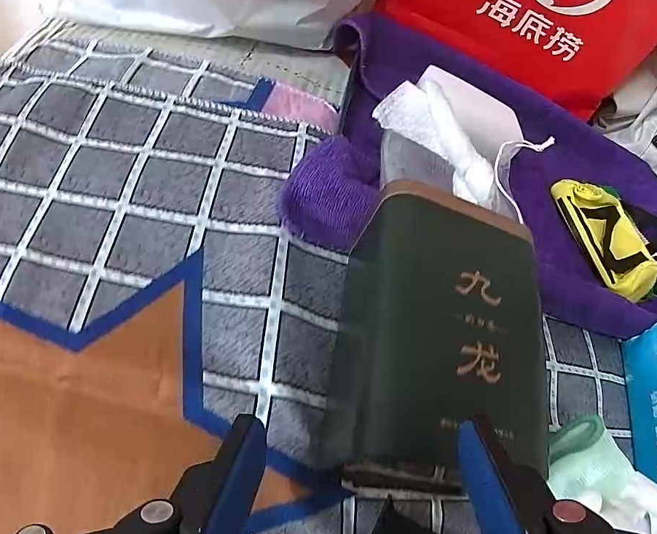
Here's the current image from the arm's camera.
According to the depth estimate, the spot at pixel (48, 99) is 222 millimeters from the camera.
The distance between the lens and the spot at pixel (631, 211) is 322 millimeters.
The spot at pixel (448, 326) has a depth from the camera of 157 millimeters.
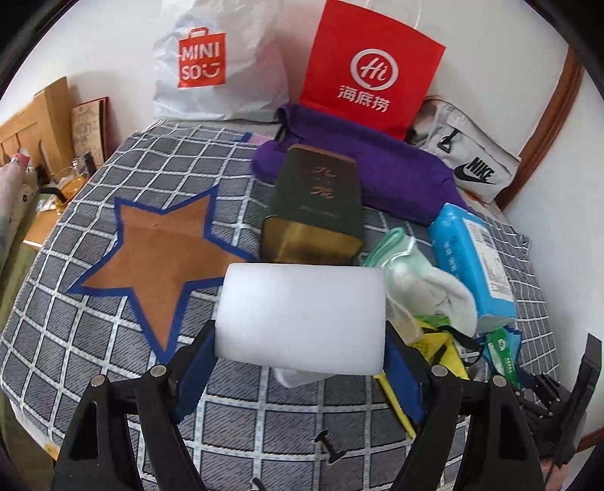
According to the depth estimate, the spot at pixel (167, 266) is 182 millimeters from the camera.
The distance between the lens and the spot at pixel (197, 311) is 169 millimeters.
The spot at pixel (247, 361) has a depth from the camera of 94 millimeters.
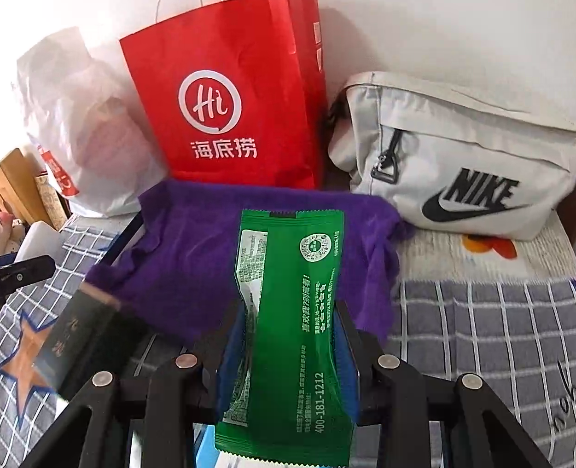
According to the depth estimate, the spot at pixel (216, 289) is 302 millimeters from the camera.
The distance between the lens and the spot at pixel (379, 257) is 271 millimeters.
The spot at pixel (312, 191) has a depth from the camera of 348 millimeters.
